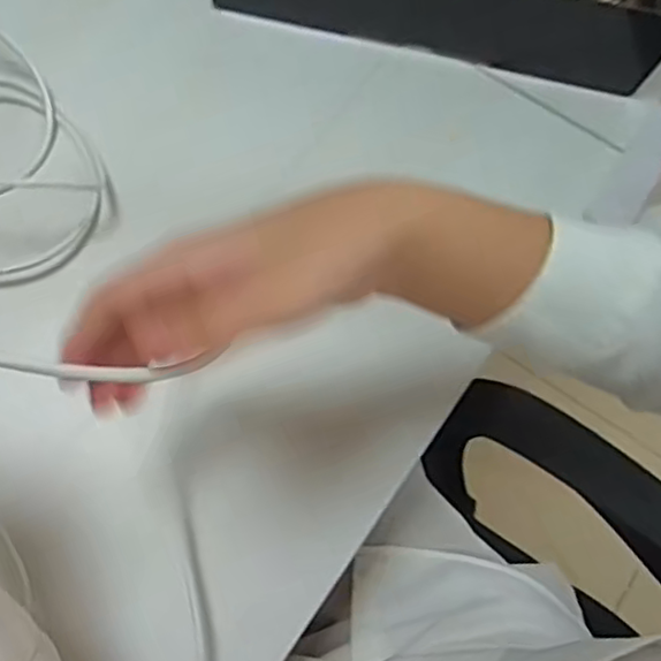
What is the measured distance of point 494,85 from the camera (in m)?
0.612

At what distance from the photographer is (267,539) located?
463 millimetres

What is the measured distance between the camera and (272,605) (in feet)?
1.482

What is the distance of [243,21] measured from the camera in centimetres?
60.1

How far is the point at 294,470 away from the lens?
1.538 ft

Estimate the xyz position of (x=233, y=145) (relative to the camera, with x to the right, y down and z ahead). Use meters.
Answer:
(-0.081, -0.146, 0.599)

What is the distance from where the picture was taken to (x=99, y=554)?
0.442 meters

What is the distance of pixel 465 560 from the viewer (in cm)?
60.2

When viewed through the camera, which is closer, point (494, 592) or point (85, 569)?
point (85, 569)

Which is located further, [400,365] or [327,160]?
[327,160]

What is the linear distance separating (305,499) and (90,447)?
14.4cm

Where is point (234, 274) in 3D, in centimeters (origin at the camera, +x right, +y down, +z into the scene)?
(-4.0, -2.2, 29.4)

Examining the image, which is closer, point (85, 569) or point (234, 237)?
point (234, 237)

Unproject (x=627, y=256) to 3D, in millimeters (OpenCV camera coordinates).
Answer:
(136, -32, 374)

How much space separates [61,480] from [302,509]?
0.157m

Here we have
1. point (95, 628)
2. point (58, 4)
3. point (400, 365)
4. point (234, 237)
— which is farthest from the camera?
point (58, 4)

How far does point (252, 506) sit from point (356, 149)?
30.5 centimetres

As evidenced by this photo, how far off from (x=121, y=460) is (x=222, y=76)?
12.56 inches

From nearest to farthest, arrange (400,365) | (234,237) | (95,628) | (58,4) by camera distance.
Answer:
(234,237)
(95,628)
(400,365)
(58,4)

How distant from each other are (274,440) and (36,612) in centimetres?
18.7

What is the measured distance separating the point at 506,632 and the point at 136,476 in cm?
32.2

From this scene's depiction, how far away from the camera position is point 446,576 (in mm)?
585

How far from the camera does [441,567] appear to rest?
23.21 inches
